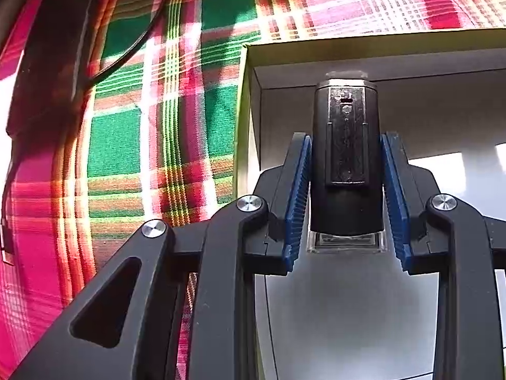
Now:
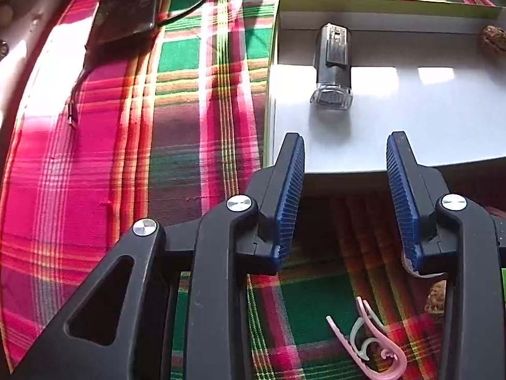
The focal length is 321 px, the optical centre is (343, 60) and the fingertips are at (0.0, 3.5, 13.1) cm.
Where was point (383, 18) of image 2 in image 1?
[425, 61]
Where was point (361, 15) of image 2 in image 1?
[389, 59]
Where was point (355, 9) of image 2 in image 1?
[378, 52]
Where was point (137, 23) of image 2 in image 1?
[58, 88]
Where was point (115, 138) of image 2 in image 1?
[58, 277]
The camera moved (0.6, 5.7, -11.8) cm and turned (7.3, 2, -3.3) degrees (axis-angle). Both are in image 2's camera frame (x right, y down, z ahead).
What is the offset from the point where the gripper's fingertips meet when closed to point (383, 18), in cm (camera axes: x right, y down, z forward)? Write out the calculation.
In image 1: (425, 61)
Lens distortion: small
With the camera's turn undone = (425, 61) rotated by (-7.3, -2, 3.3) degrees = (412, 106)
Parallax in y = 106 - 18 = 88 px
Pixels from centre = 106 - 60 = 46 px
Depth = (focal length · move down - pixels from centre · move ahead) / parallax = (321 · 5.7 - 46 · (-11.8)) / 88 = (1829.7 - (-542.8)) / 88 = 2372.5 / 88 = 27.0 cm
Right of the camera = (x - centre x) · depth / focal length = (383 - 343) · 27.0 / 321 = 3.4 cm
Down from the camera = (y - centre y) · depth / focal length = (18 - 60) · 27.0 / 321 = -3.5 cm
From the fingertips = (right, down, depth) - fingertips = (3.4, -3.5, 27.0) - (0.0, 3.5, 13.1) = (3.4, -7.0, 13.9) cm
Between the fingers? no
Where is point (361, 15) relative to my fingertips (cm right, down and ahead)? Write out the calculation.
In image 1: (389, 59)
Lens distortion: small
With the camera's turn undone = (389, 59) rotated by (-7.3, -2, 3.3) degrees = (377, 102)
Parallax in y = 102 - 15 = 87 px
Pixels from centre = 102 - 60 = 42 px
Depth = (focal length · move down - pixels from centre · move ahead) / parallax = (321 · 5.7 - 42 · (-11.8)) / 87 = (1829.7 - (-495.6)) / 87 = 2325.3 / 87 = 26.7 cm
Right of the camera = (x - centre x) · depth / focal length = (361 - 343) · 26.7 / 321 = 1.5 cm
Down from the camera = (y - centre y) · depth / focal length = (15 - 60) · 26.7 / 321 = -3.7 cm
From the fingertips = (right, down, depth) - fingertips = (1.5, -3.7, 26.7) - (0.0, 3.5, 13.1) = (1.5, -7.2, 13.6) cm
Between the fingers? no
